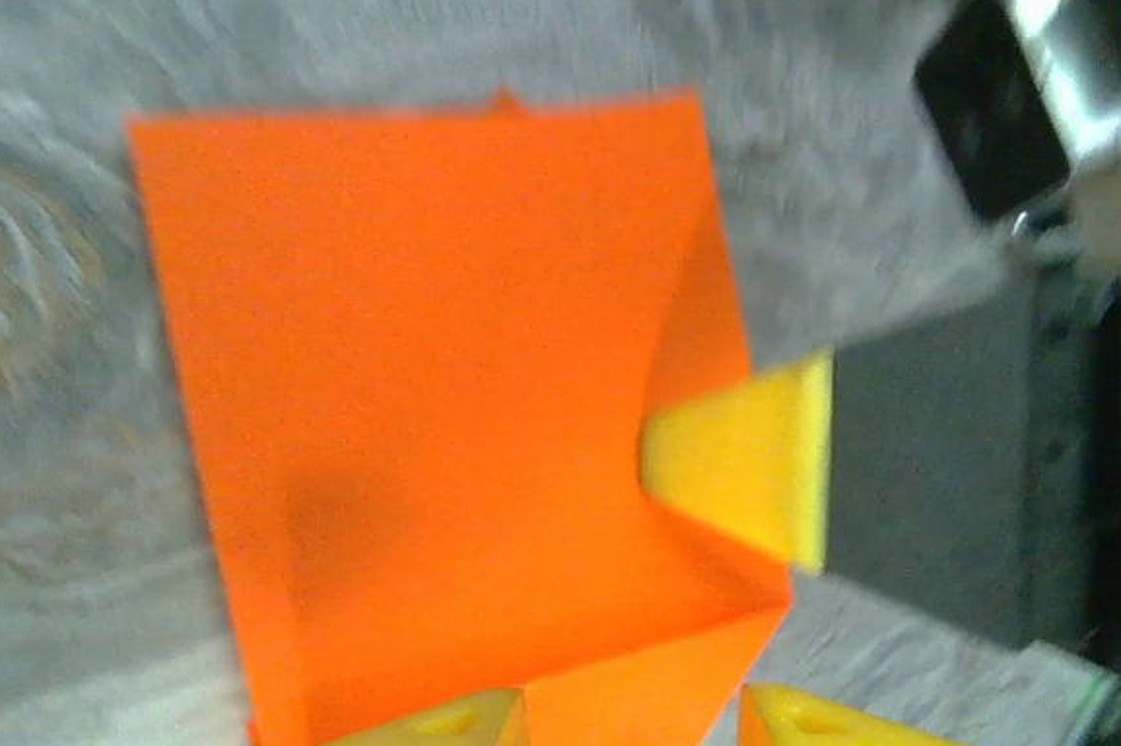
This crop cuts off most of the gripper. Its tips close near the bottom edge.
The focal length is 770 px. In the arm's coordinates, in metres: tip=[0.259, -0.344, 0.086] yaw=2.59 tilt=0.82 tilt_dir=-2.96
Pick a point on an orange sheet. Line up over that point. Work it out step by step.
Orange sheet: at (436, 313)
Spot straight below the gripper: (438, 653)
Offset right in the picture ≈ -0.001 m
Offset up in the picture ≈ 0.062 m
Picture right, in the arm's axes = (cos(yaw), sin(yaw)) = (cos(2.59), sin(2.59)) = (-0.852, 0.524)
Picture up, in the arm's axes = (-sin(yaw), cos(yaw)) = (-0.524, -0.852)
Move = offset right × picture right + offset up × picture up = -0.001 × (-0.852, 0.524) + 0.062 × (-0.524, -0.852) = (-0.032, -0.053) m
Goal = tip + move = (0.259, -0.344) + (-0.032, -0.053) = (0.227, -0.397) m
Length of the move = √((-0.032)² + (-0.053)²) = 0.062 m
Already lined up (within 0.02 m)? 0.062 ≥ 0.02, so no
